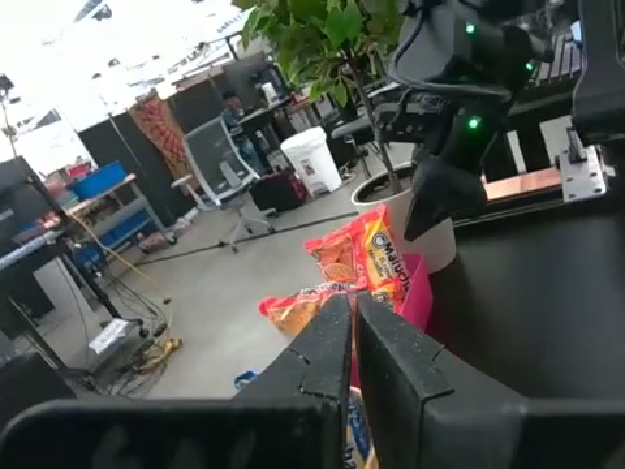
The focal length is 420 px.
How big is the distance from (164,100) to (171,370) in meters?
3.495

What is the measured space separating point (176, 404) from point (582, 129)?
0.622 meters

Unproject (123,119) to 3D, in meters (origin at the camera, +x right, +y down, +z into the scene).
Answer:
(-2.185, -1.328, 4.856)

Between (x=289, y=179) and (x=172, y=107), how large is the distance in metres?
1.968

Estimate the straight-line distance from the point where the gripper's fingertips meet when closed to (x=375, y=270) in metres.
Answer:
0.435

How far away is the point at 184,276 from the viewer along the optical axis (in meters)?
3.822

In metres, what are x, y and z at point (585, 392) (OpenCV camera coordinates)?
(0.228, 0.132, 0.347)

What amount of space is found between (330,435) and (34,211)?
125.97 inches

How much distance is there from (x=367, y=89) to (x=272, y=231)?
3.302m

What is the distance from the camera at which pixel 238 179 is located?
377.1cm

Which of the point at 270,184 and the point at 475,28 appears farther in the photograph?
the point at 270,184

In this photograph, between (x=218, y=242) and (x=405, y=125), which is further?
(x=218, y=242)

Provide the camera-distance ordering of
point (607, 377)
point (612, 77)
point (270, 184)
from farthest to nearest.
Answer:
point (270, 184)
point (612, 77)
point (607, 377)

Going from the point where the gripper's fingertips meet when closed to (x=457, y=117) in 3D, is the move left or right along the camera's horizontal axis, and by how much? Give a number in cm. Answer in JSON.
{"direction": "right", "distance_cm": 11.8}

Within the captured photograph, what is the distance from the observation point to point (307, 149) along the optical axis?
3.790 m

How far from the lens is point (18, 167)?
262.1cm

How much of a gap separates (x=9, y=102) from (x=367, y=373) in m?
5.309

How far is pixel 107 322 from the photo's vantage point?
3.273 m

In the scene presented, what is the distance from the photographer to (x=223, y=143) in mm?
3692

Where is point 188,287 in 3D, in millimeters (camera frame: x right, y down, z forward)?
(-1045, 444, 3541)

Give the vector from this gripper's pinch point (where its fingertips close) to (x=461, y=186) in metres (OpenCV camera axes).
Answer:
(0.110, -0.058, 0.231)

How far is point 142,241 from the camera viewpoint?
4.813 metres

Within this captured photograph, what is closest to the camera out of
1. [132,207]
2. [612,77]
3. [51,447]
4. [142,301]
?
[51,447]

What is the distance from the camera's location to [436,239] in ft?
1.915

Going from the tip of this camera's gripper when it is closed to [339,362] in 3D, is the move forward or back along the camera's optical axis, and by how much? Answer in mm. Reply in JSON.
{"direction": "back", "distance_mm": 41}

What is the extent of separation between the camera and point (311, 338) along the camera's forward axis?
7.8 centimetres

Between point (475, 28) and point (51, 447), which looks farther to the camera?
point (475, 28)
